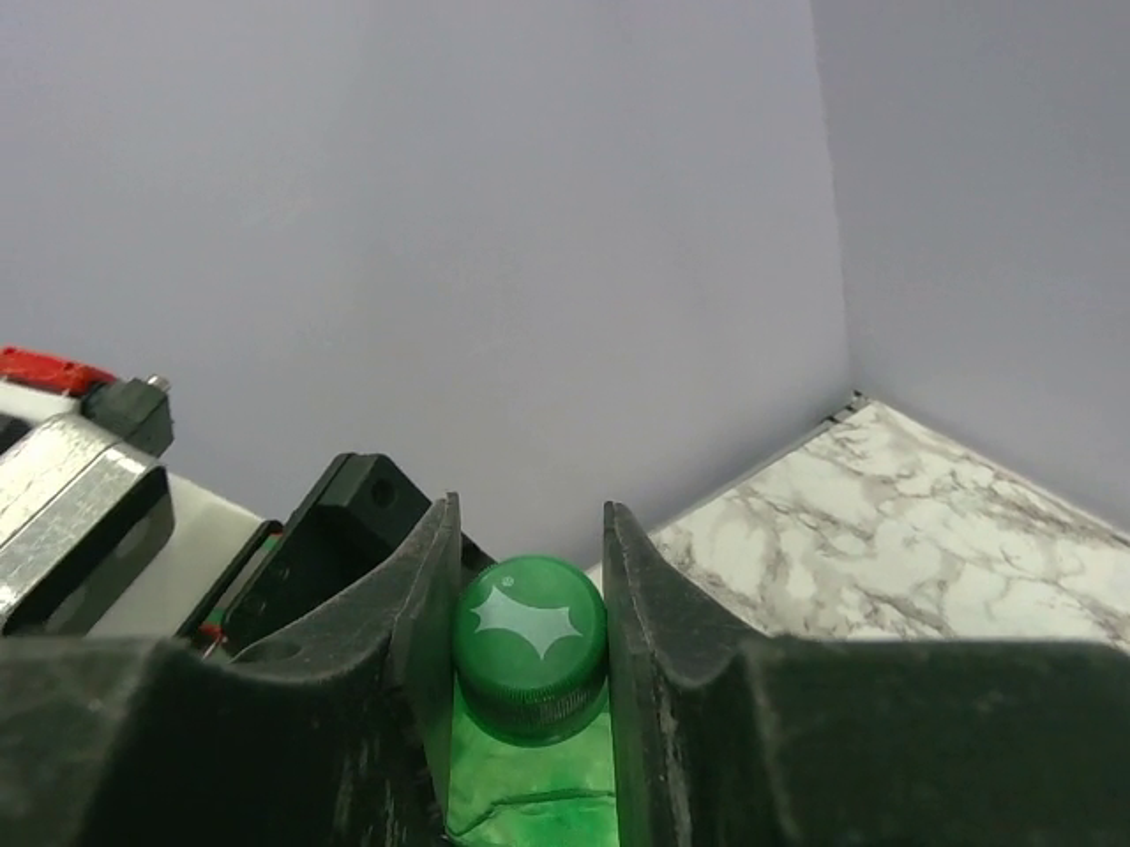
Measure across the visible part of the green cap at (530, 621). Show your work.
Actual size ≈ 3.0 cm
Opposite edges: (530, 556), (530, 740)
Apparent size = 740 - 556 = 184 px
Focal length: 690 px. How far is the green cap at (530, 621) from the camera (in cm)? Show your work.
Distance = focal length * actual size / apparent size = 690 * 3.0 / 184 = 11.2 cm
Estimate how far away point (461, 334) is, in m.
0.658
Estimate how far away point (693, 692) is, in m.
0.043
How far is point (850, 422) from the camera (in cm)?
88.5
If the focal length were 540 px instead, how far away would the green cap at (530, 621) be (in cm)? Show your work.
Distance = focal length * actual size / apparent size = 540 * 3.0 / 184 = 8.8 cm
